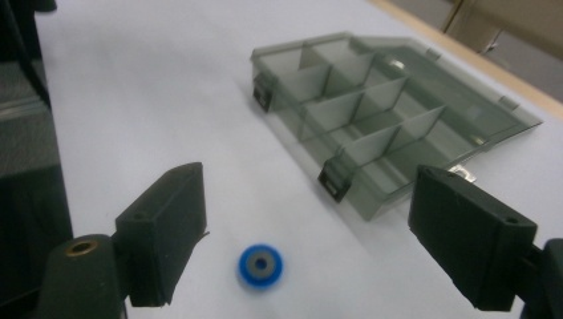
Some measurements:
Q1. Would you say the spot at (371, 261) sits under 5 in away from the camera? Write 1 for yes and 0 for no.
A1. 0

Q2. Would you say the spot at (465, 266) sits under 5 in away from the camera? Write 1 for yes and 0 for no.
A2. 1

Q3. Would you say the spot at (267, 194) sits under 5 in away from the camera? Write 1 for yes and 0 for no.
A3. 0

Q4. Would you say the spot at (513, 95) sits under 21 in away from the camera? Write 1 for yes and 0 for no.
A4. 1

Q5. Would you say the spot at (545, 156) sits under 20 in away from the camera? Write 1 for yes and 0 for no.
A5. 1

Q6. Would you say the spot at (109, 67) sits under 30 in away from the camera? Write 1 for yes and 0 for no.
A6. 1

